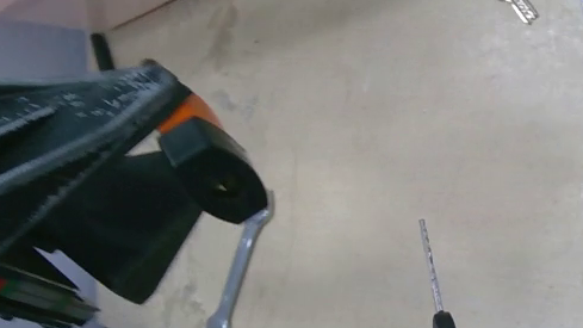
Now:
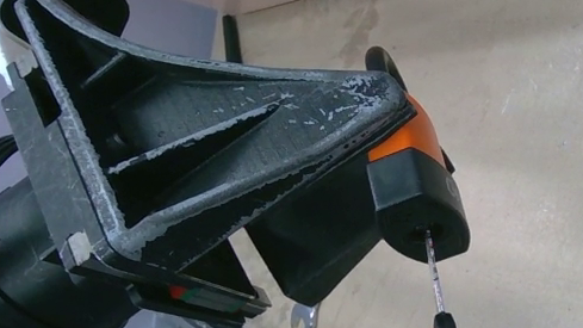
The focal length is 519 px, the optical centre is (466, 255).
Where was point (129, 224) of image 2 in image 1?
out of view
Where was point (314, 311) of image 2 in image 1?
[226, 323]
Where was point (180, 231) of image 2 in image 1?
moved
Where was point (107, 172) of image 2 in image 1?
out of view
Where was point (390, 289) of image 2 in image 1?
[292, 287]
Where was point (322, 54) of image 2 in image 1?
[192, 59]
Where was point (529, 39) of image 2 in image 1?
[378, 12]
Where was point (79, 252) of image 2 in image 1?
out of view
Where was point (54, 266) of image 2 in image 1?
out of view
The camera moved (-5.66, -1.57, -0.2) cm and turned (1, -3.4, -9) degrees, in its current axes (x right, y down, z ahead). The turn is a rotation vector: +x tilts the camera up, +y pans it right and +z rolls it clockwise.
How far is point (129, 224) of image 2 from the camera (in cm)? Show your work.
Same point in image 1: out of view, so can't triangulate
Estimated depth ~ 12.7 cm
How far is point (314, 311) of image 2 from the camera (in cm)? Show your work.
Same point in image 1: (226, 323)
Lens distortion: small
With the camera's turn undone = (226, 323) rotated by (-1, 3.4, 9) degrees = (254, 295)
Shift in x = 254 - 314 = -60 px
Pixels from centre = 254 - 466 = -212 px
Depth = (focal length * move right - pixels from centre * move ahead) / shift = (519 * (-5.66) - (-212) * (-0.2)) / (-60) = (-2937.54 - 42.4) / (-60) = -2979.94 / (-60) = 49.7 cm
